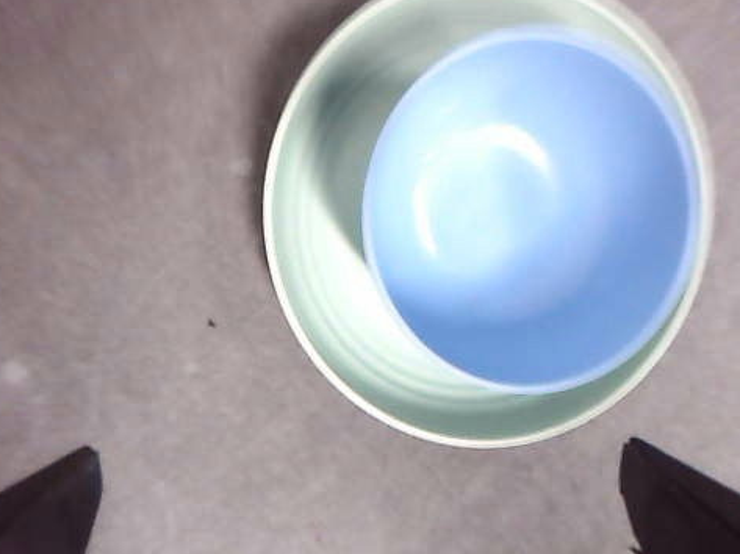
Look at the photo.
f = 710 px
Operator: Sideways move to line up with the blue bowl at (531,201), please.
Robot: right by 77 millimetres
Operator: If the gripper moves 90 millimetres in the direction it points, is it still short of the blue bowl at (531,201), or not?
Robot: yep
